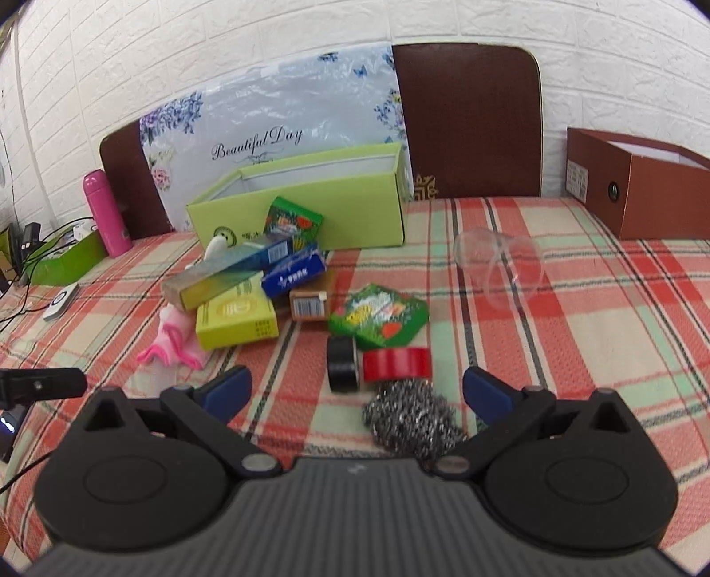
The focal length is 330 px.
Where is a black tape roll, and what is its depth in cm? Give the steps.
Location: (341, 355)
Edge pixels: (340, 336), (345, 392)
Span in pixels = sqrt((345 - 340)^2 + (392 - 336)^2) = 56 px
True span ≈ 4.0 cm
Distance = focal length * true span / span in pixels = 330 * 4.0 / 56 = 23.6 cm
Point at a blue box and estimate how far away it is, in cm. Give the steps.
Location: (304, 265)
Edge pixels: (262, 287), (322, 255)
Span in pixels = sqrt((322 - 262)^2 + (287 - 255)^2) = 68 px
True span ≈ 5.6 cm
Distance = focal length * true span / span in pixels = 330 * 5.6 / 68 = 27.2 cm
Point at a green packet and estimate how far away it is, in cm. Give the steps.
Location: (380, 317)
Edge pixels: (340, 306), (416, 333)
Span in pixels = sqrt((416 - 340)^2 + (333 - 306)^2) = 81 px
True span ≈ 6.8 cm
Distance = focal length * true span / span in pixels = 330 * 6.8 / 81 = 27.7 cm
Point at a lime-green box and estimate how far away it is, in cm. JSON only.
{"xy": [358, 189], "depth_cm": 33.7}
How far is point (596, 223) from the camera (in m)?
0.342
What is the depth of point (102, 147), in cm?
51.6
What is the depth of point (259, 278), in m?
0.307
